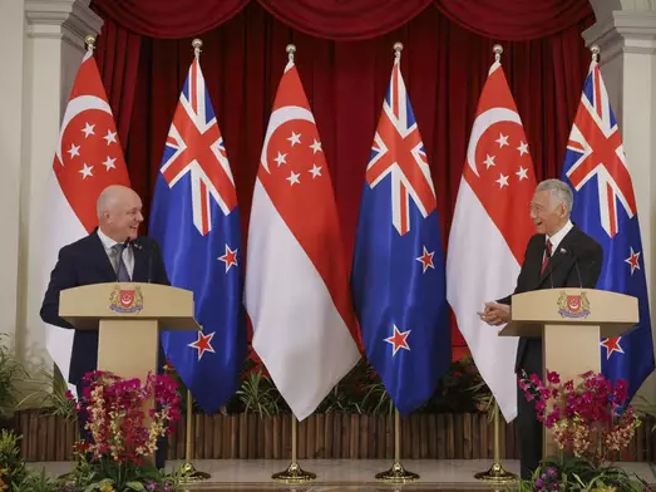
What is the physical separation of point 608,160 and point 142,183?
10.3 ft

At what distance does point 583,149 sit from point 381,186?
46.7 inches

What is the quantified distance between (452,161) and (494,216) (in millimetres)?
1656

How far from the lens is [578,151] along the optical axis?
20.0 feet

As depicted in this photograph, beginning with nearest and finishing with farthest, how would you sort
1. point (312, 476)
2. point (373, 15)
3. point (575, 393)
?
point (575, 393)
point (312, 476)
point (373, 15)

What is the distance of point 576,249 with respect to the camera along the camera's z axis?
14.7 feet

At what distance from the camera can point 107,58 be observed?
276 inches

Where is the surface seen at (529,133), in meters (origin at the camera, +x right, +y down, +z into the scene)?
(1.40, -0.78, 7.47)

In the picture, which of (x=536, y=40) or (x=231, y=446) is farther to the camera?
(x=536, y=40)

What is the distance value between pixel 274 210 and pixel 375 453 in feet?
5.14

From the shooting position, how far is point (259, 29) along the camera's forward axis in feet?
24.8

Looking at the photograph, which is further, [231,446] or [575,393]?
[231,446]

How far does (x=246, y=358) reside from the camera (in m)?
6.19

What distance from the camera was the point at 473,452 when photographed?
20.7 feet

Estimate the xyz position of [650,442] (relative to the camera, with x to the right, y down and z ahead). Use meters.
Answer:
(1.86, 1.13, 6.20)

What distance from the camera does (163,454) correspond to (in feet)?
14.7

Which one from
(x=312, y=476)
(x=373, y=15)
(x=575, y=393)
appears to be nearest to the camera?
(x=575, y=393)

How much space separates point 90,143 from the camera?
601cm

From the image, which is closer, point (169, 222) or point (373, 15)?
point (169, 222)

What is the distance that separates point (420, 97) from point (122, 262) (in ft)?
11.8

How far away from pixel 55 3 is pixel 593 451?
13.5 feet

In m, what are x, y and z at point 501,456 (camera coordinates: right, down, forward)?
(1.01, 1.22, 6.27)

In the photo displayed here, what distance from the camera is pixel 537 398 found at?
4328mm
